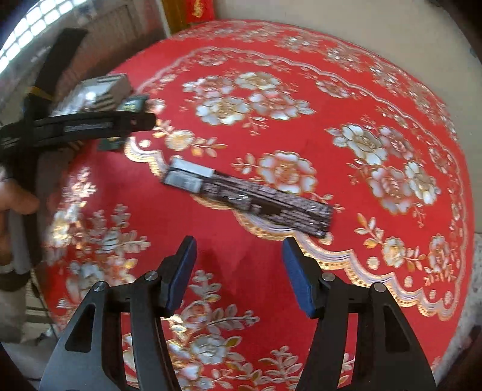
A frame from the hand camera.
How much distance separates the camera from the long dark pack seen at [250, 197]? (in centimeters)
From where the picture was taken, the long dark pack seen at [250, 197] is about 13.8 centimeters away.
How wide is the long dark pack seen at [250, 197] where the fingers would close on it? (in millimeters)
For the long dark pack seen at [250, 197], the width is 23 millimeters.
